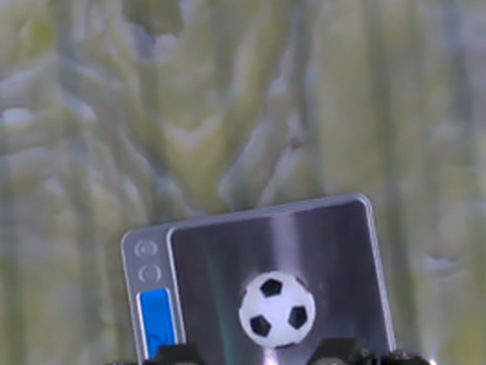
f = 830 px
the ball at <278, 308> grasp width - 3.6 cm
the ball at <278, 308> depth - 40.5 cm
